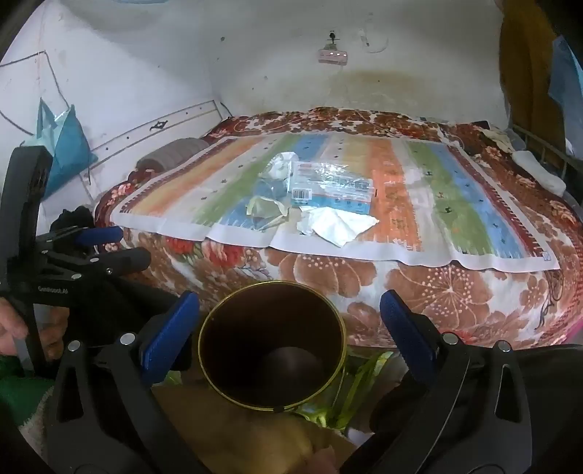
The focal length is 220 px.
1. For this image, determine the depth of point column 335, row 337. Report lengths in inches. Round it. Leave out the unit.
14
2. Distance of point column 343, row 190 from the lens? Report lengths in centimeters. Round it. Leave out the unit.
45
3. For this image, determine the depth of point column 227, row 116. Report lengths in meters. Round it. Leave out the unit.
1.58
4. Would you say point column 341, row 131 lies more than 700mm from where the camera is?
yes
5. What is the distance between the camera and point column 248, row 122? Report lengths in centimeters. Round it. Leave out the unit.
140
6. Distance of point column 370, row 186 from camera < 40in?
yes
